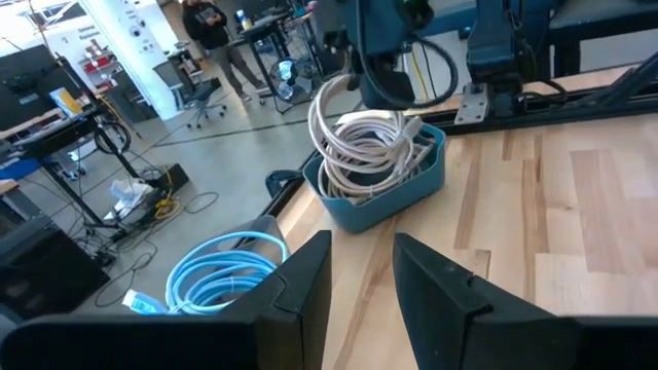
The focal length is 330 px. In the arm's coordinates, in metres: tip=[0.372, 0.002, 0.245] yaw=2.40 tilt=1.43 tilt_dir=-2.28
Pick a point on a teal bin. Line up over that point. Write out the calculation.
Teal bin: at (357, 217)
Spot straight below the gripper: below the picture
Offset right in the picture ≈ -0.029 m
Offset up in the picture ≈ 0.302 m
Picture right, in the arm's axes = (cos(yaw), sin(yaw)) = (cos(2.40), sin(2.40)) = (-0.737, 0.675)
Picture up, in the arm's axes = (-sin(yaw), cos(yaw)) = (-0.675, -0.737)
Move = offset right × picture right + offset up × picture up = -0.029 × (-0.737, 0.675) + 0.302 × (-0.675, -0.737) = (-0.182, -0.242) m
Target = tip + move = (0.372, 0.002) + (-0.182, -0.242) = (0.190, -0.240) m
Length of the move = √((-0.182)² + (-0.242)²) = 0.303 m
Lined up before moving (within 0.02 m)? 0.303 ≥ 0.02, so no
